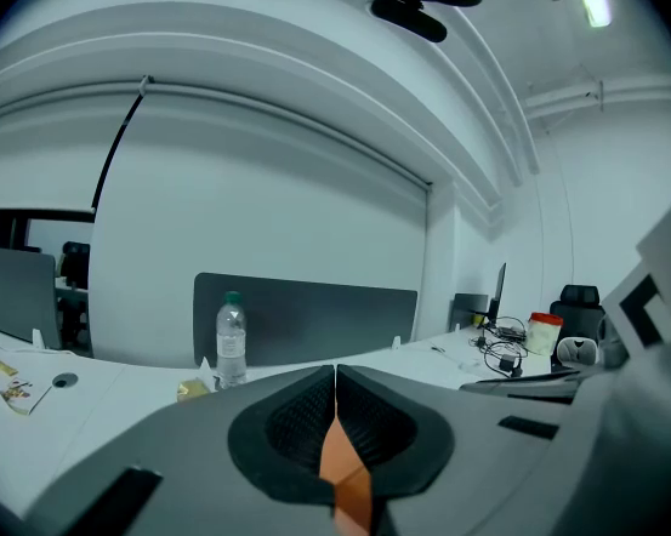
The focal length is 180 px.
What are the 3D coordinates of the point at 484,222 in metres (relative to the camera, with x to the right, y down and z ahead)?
(1.471, -0.458, 1.508)

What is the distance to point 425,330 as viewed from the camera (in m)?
1.157

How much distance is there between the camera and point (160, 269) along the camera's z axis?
0.511m

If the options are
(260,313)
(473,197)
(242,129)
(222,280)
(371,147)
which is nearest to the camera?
(222,280)

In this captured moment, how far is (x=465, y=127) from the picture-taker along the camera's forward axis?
1.078 meters

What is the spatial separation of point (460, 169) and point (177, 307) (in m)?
1.987

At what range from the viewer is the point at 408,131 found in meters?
0.858

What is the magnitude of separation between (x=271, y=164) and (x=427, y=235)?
3.598 ft

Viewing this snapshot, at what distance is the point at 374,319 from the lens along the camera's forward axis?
2.144ft

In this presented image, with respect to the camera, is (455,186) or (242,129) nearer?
(242,129)

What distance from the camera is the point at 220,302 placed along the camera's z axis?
39.2 cm

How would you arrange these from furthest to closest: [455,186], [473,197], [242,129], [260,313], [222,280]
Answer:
1. [473,197]
2. [455,186]
3. [242,129]
4. [260,313]
5. [222,280]

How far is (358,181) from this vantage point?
94.0 cm

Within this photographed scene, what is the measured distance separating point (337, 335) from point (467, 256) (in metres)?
1.267

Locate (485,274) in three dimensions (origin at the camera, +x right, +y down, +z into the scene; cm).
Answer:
(148.1, 5.7, 152.2)

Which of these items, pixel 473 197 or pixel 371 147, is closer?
pixel 371 147

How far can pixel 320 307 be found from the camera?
53.7 cm

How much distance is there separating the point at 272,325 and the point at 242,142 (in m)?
0.749

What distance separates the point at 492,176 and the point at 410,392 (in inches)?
86.62

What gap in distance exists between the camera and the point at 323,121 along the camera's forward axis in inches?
31.63

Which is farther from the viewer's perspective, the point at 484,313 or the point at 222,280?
the point at 484,313

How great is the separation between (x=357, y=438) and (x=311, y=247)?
2.501 ft

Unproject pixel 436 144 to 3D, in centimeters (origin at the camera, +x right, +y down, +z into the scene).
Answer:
(69.7, -85.7, 105.2)
